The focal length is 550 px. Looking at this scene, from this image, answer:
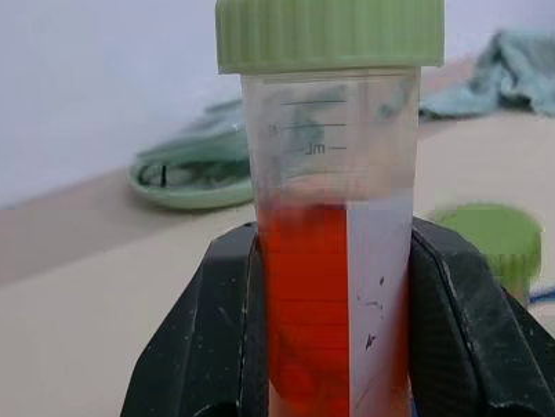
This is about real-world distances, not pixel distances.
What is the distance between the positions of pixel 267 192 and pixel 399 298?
26mm

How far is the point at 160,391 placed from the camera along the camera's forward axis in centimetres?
6.1

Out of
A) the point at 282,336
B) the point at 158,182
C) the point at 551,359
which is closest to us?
the point at 551,359

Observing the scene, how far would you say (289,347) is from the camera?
0.270 ft

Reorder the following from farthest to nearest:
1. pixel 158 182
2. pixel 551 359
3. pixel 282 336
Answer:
pixel 158 182 > pixel 282 336 > pixel 551 359

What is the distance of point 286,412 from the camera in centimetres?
8.7

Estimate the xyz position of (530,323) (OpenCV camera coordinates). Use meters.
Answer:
(0.031, 0.014, 0.066)

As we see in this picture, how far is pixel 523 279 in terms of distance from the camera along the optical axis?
152 mm

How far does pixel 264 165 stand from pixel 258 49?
0.054 feet

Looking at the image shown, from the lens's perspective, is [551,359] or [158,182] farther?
[158,182]

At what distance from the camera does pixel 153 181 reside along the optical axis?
0.525 meters

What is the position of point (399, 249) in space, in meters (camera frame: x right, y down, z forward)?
(0.018, 0.006, 0.079)

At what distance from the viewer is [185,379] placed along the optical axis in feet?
0.203

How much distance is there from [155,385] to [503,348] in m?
0.040

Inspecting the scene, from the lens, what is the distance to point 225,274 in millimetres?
77

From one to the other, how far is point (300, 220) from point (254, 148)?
13mm

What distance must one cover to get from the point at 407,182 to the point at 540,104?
56.5cm

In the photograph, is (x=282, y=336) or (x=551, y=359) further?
(x=282, y=336)

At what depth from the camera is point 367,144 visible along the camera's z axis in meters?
0.073

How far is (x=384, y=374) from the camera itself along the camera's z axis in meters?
0.083

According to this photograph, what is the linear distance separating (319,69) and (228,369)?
0.038 metres

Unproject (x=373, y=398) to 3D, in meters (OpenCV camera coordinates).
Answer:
(0.015, 0.029, 0.084)

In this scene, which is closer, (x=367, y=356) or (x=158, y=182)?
(x=367, y=356)
